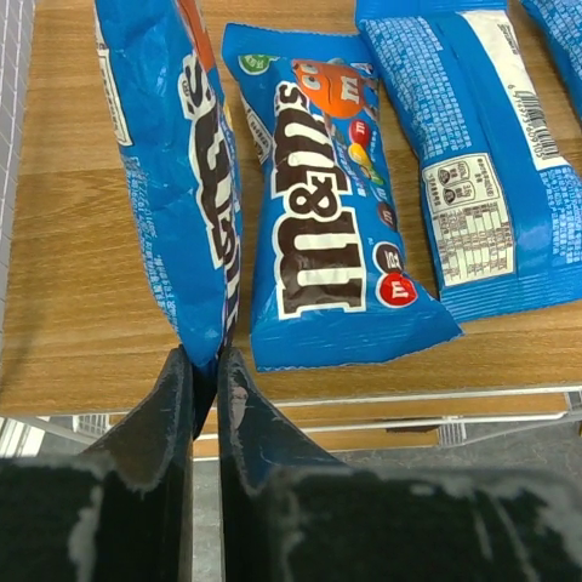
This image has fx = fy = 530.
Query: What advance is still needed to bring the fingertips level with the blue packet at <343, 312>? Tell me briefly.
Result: The blue packet at <343, 312> is 0.018m ahead.
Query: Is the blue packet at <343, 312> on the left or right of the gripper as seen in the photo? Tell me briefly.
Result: Right for the blue packet at <343, 312>.
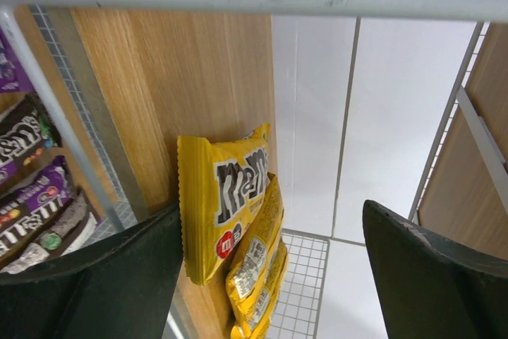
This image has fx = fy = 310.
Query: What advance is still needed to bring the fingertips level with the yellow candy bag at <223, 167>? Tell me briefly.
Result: The yellow candy bag at <223, 167> is 0.010m ahead.
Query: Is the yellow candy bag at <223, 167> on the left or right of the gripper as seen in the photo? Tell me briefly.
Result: Left for the yellow candy bag at <223, 167>.
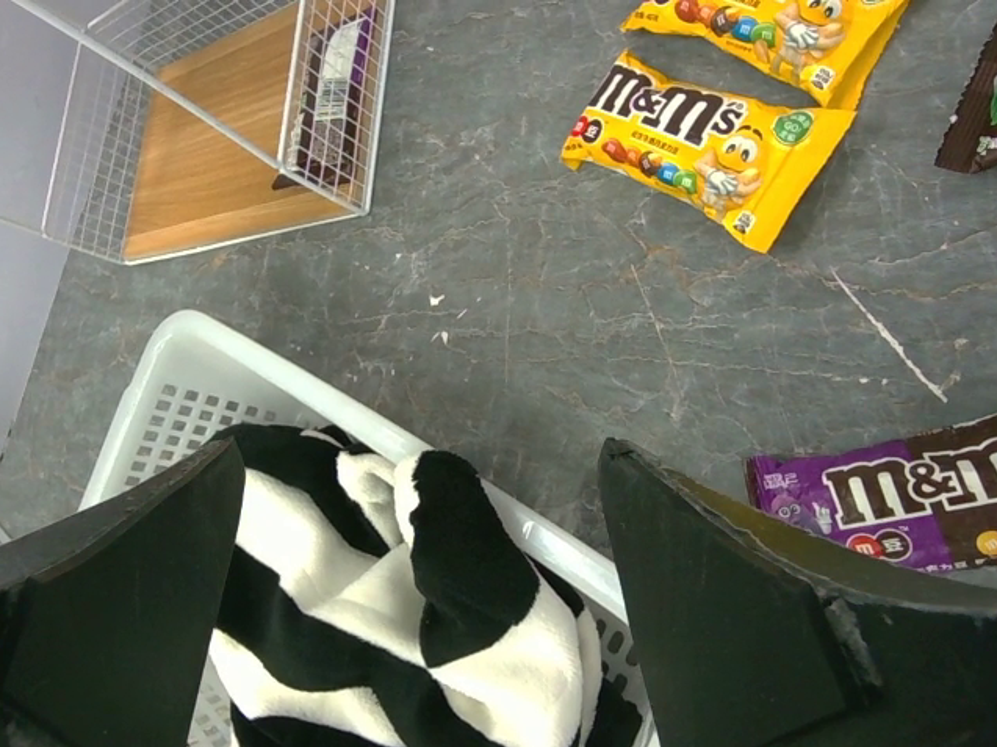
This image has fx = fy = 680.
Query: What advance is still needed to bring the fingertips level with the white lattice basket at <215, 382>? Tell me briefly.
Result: The white lattice basket at <215, 382> is 0.181m ahead.
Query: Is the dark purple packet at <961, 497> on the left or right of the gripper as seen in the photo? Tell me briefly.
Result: Right for the dark purple packet at <961, 497>.
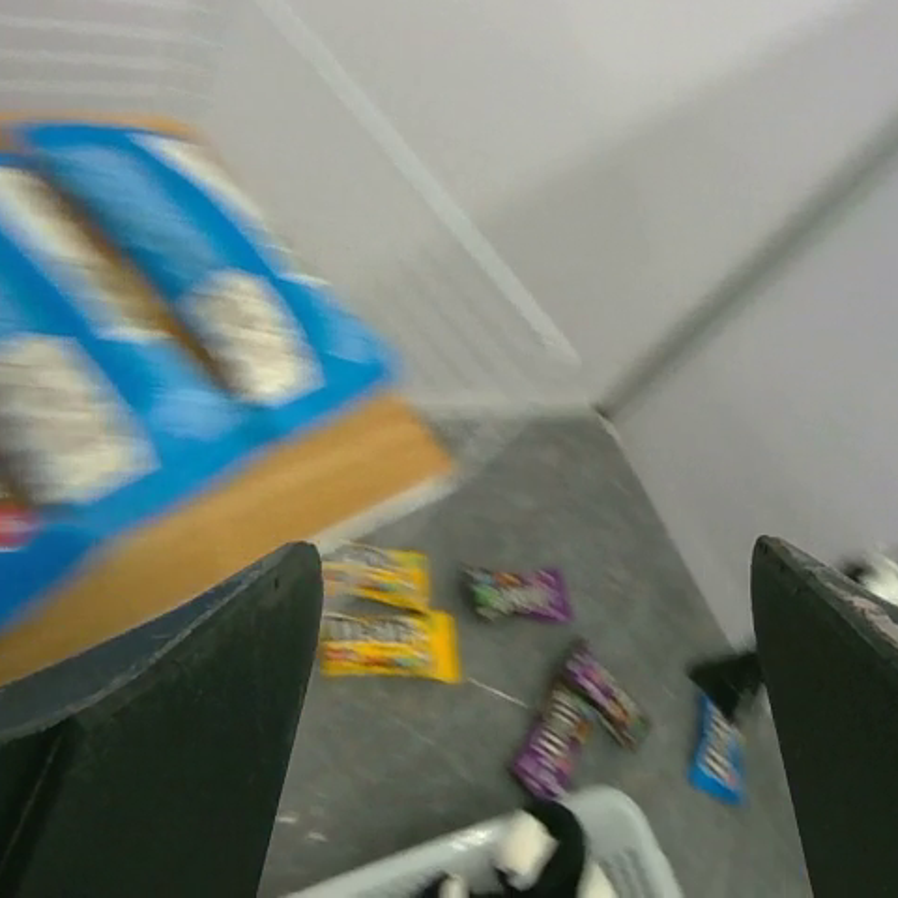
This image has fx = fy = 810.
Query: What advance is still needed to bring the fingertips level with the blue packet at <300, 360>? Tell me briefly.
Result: The blue packet at <300, 360> is 0.117m ahead.
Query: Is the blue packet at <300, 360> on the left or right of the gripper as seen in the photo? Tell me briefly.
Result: Left for the blue packet at <300, 360>.
